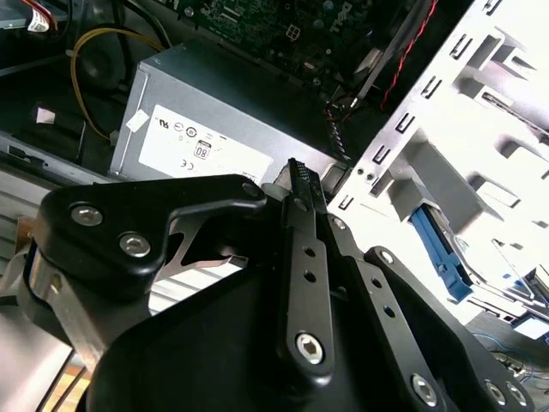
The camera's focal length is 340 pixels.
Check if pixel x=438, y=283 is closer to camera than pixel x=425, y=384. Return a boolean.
False

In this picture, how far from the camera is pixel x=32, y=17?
25.1cm

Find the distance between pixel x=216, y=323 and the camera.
6.9cm

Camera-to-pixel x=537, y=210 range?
41.1cm

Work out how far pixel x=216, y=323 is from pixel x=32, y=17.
29.6cm

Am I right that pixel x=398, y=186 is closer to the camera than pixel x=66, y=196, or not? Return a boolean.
False

